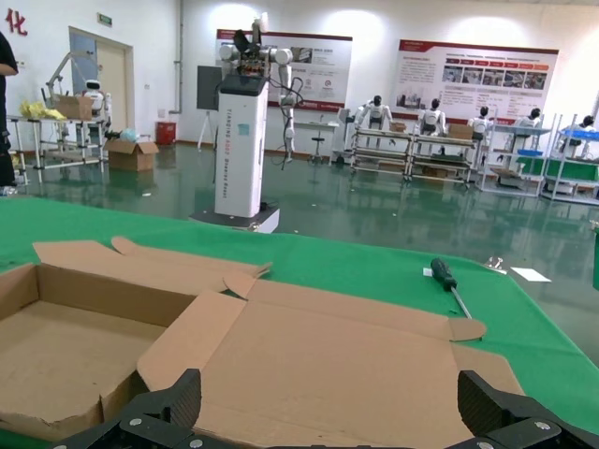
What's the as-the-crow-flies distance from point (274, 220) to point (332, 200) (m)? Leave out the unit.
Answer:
1.84
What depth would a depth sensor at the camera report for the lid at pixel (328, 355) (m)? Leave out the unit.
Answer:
0.35
